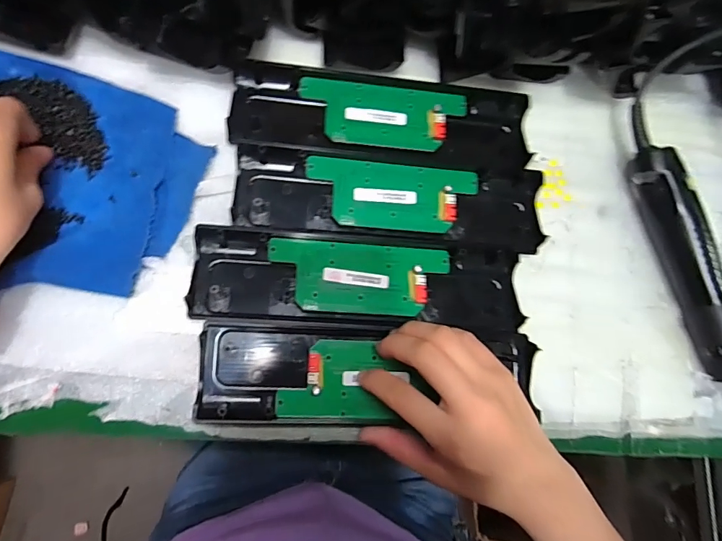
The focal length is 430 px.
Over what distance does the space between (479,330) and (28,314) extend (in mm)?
331

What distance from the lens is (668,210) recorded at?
14.61 inches

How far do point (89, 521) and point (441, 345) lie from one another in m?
1.026

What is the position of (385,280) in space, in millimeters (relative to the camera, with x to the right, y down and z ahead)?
(17, 8, 326)

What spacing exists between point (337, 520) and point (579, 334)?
10.69 inches

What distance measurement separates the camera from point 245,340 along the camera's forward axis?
1.010ft

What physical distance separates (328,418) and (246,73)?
277 mm

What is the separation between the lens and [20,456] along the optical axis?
899 millimetres

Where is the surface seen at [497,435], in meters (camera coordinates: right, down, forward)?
(0.081, 0.099, 0.262)

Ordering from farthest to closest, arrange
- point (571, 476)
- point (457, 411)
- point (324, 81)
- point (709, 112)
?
point (709, 112) > point (324, 81) > point (571, 476) > point (457, 411)

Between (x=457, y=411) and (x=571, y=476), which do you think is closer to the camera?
(x=457, y=411)

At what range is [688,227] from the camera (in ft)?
1.203

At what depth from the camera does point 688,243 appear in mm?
368

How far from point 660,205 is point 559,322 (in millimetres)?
129

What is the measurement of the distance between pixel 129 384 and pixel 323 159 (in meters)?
0.220

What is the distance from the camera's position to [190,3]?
0.311 meters

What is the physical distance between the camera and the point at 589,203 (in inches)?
15.32

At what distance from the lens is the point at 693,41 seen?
354 millimetres

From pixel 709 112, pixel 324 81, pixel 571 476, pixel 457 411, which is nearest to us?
pixel 457 411

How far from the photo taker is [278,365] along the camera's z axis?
0.309 m

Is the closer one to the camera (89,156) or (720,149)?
(89,156)

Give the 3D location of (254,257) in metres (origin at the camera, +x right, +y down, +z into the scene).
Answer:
(-0.082, -0.010, 0.323)
